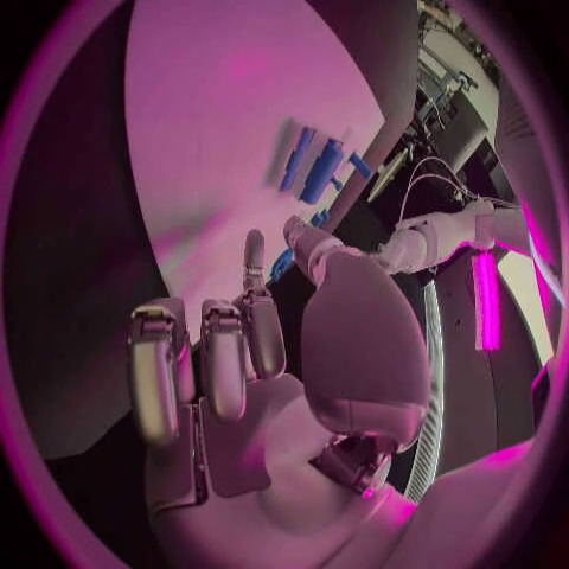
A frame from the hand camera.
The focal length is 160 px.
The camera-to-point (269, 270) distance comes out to 36.7 centimeters.
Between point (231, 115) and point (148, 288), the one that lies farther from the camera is point (148, 288).
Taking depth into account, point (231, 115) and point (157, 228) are 7.1 centimeters apart.
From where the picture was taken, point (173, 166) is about 6.6 centimeters away.
